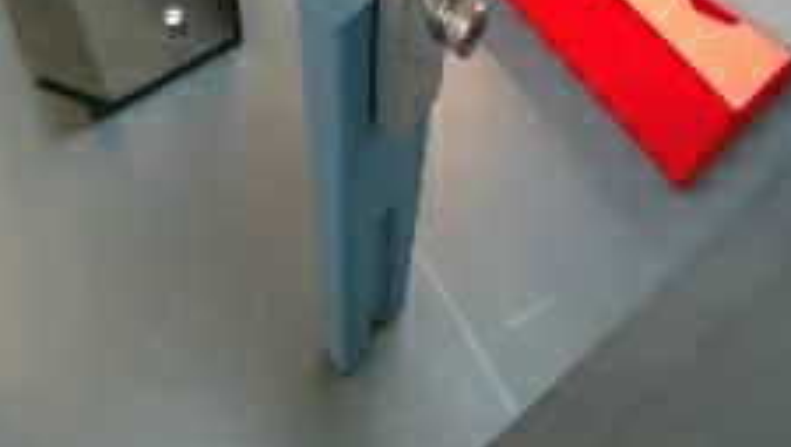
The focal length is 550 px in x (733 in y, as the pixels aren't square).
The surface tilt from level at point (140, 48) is 1°.
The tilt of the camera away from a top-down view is 30°.
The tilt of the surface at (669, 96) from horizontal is 90°.
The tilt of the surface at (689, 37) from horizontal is 0°.
